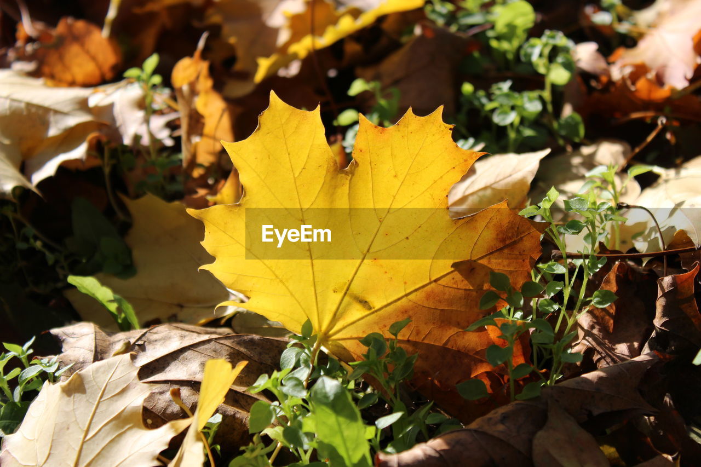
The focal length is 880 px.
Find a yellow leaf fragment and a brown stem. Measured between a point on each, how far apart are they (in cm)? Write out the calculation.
Yellow leaf fragment: pixel (368, 236), depth ≈ 29.0 cm
Brown stem: pixel (625, 256), depth ≈ 30.2 cm
Difference across the image ≈ 8.9 cm
Depth difference = 30.2 - 29.0 = 1.2 cm
Distance = sqrt(difference across the image^2 + depth difference^2) = sqrt(8.9^2 + 1.2^2) = 9.0 cm
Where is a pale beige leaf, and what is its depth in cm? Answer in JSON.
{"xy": [160, 269], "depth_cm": 37.3}
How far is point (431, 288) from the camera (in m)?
0.290
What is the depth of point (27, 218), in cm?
40.8
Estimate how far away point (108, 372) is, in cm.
28.4
